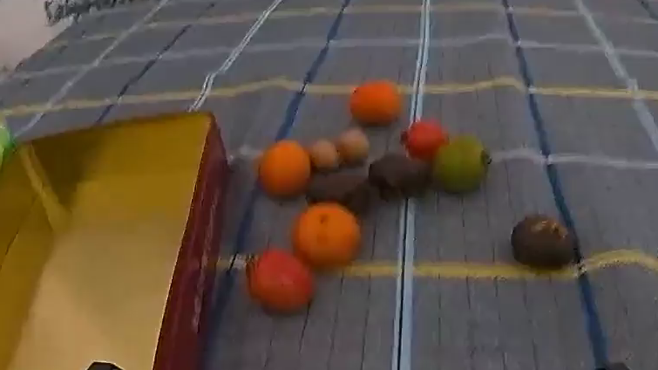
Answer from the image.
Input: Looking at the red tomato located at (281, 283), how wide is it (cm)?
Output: Approximately 4.0 cm.
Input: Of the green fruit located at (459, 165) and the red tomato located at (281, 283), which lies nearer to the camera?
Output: The red tomato.
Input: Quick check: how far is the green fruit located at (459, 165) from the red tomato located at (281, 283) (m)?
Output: Approximately 0.159 m.
